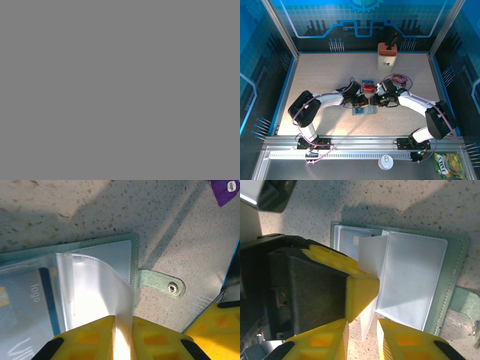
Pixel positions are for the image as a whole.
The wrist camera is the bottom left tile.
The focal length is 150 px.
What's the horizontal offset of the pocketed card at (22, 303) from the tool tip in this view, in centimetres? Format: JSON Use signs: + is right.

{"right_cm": -5.7}

